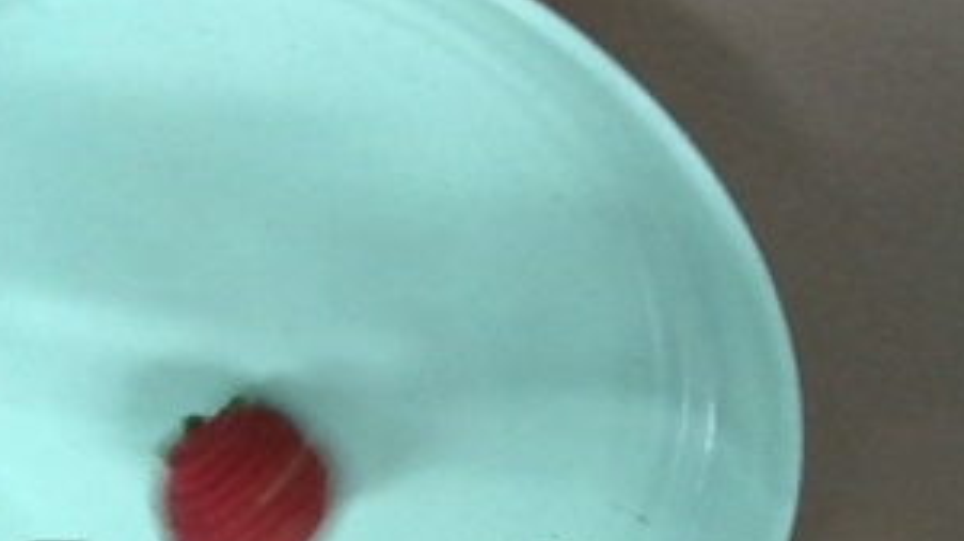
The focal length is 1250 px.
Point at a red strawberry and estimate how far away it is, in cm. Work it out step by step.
Pixel: (251, 478)
Edges: (174, 448), (314, 532)
Span in pixels = √((314 − 174)² + (532 − 448)²) = 163 px
Real span ≈ 3.0 cm
Distance = focal length × real span ÷ span in pixels = 1250 × 3.0 ÷ 163 = 23.0 cm
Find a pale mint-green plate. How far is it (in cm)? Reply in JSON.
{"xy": [72, 158], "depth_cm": 21.3}
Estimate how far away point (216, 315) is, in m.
0.224
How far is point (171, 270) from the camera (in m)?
0.221
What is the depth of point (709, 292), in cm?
19.4
